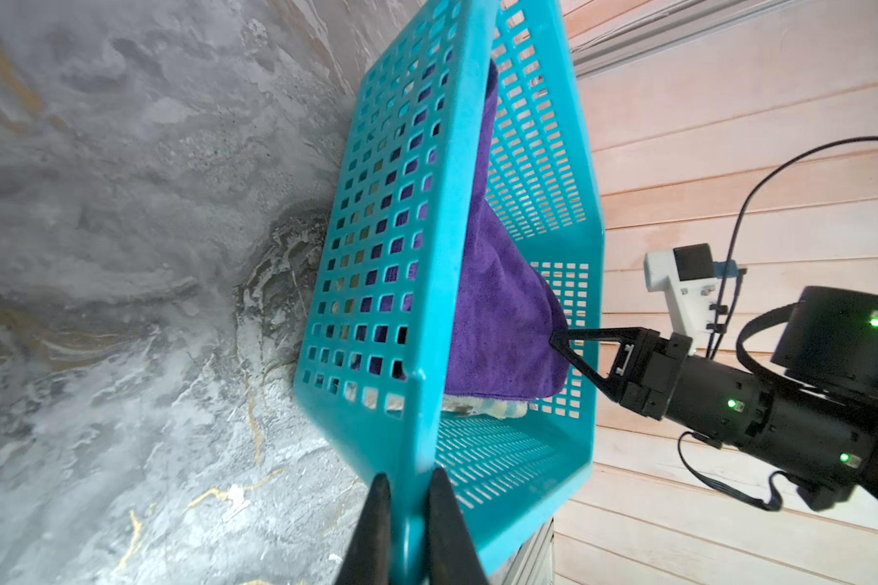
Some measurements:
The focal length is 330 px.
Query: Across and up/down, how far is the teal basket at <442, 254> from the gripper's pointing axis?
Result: 1.1 cm to the right, 5.6 cm up.
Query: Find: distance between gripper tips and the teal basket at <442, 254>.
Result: 6.5 cm.
